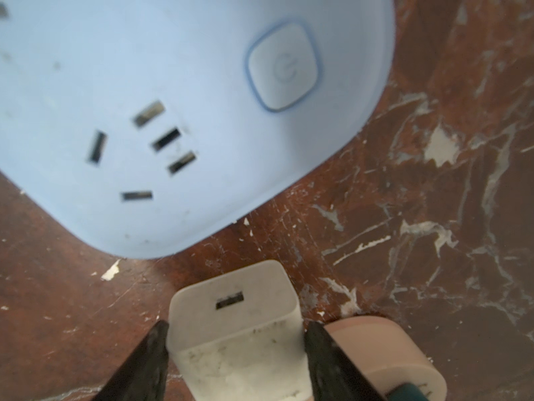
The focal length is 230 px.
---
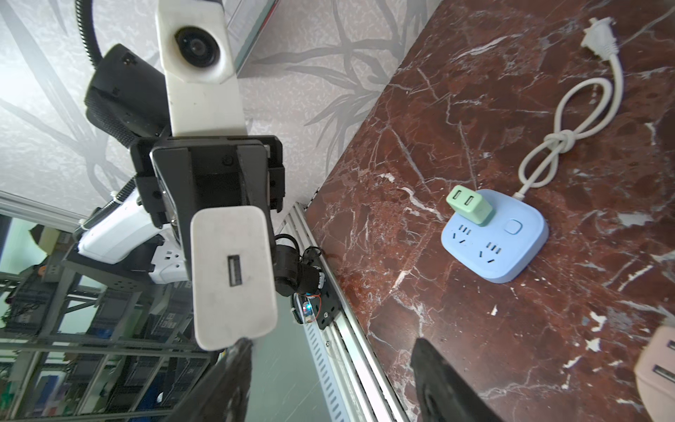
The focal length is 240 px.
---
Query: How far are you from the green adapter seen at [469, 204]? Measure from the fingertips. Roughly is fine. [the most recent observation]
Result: 268 mm.
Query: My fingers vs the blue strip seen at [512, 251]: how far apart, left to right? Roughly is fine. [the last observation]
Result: 219 mm to the right.
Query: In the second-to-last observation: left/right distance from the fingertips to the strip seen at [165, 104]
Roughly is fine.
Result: 15 mm to the left.
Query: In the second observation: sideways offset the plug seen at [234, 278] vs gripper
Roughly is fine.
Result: 38 mm to the left.
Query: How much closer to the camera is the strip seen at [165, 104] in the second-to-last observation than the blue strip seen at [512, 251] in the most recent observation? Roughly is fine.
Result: 227 mm.
